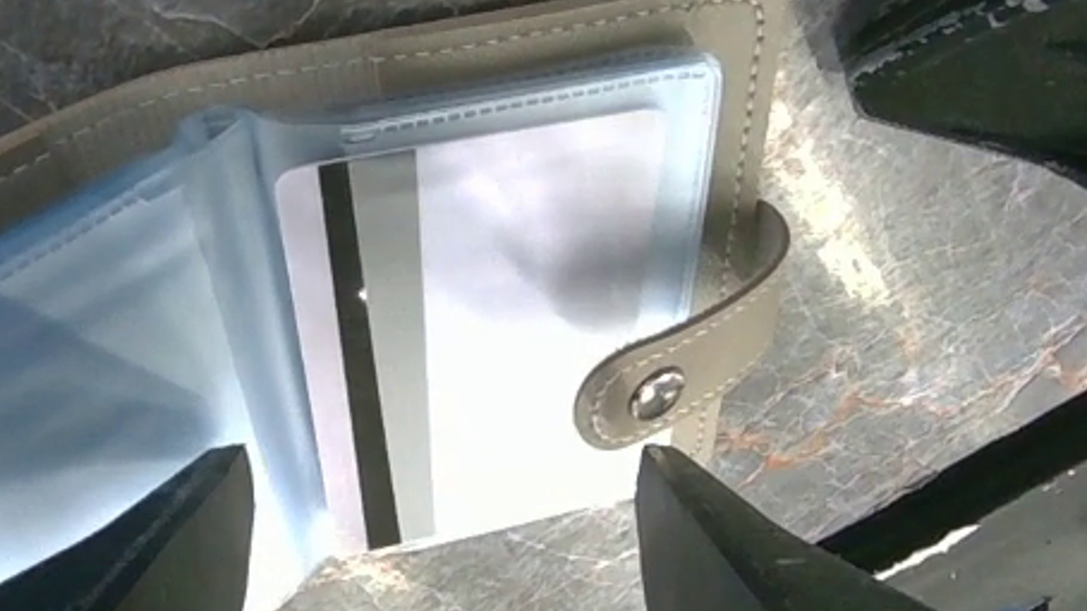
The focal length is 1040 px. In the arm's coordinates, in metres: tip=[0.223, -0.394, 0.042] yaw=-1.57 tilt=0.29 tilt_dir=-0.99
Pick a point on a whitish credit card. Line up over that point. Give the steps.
Whitish credit card: at (518, 303)
Spot straight below the gripper: (415, 381)
Gap right in the picture ~ 0.017 m
Gap up in the picture ~ 0.012 m
Picture right, in the arm's axes = (cos(yaw), sin(yaw)) = (cos(-1.57), sin(-1.57)) = (0.001, -1.000)
Picture up, in the arm's axes = (-sin(yaw), cos(yaw)) = (1.000, 0.001)
Move = gap right * picture right + gap up * picture up = 0.017 * (0.001, -1.000) + 0.012 * (1.000, 0.001) = (0.012, -0.017) m
New position = tip + move = (0.223, -0.394) + (0.012, -0.017) = (0.235, -0.411) m
Length of the move = sqrt(0.012**2 + (-0.017)**2) = 0.021 m
Lined up before moving (within 0.02 m)? 0.021 >= 0.02, so no
